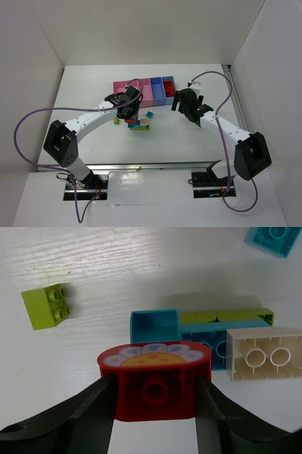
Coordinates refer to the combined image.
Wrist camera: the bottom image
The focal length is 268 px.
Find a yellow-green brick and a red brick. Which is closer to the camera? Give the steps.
Yellow-green brick: pixel (47, 306), depth ≈ 21.1 cm
Red brick: pixel (153, 382), depth ≈ 13.5 cm
Depths: 13.5 < 21.1
Answer: red brick
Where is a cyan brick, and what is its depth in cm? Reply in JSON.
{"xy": [277, 227], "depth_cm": 19.9}
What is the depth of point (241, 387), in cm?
26.8
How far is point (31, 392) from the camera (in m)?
0.273
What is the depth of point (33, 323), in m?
0.216
